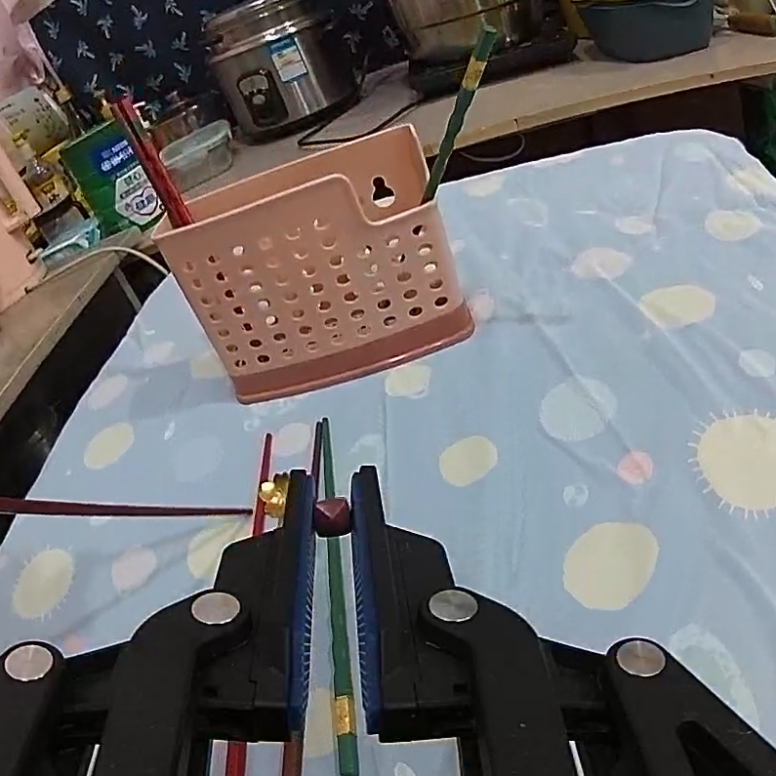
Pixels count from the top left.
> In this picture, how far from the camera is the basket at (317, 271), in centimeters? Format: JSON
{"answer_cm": 39.1}
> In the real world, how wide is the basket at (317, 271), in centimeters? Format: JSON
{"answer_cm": 17.7}
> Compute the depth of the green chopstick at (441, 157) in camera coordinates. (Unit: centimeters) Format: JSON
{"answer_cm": 35.2}
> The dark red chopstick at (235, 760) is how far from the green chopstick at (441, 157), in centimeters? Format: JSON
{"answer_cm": 34.5}
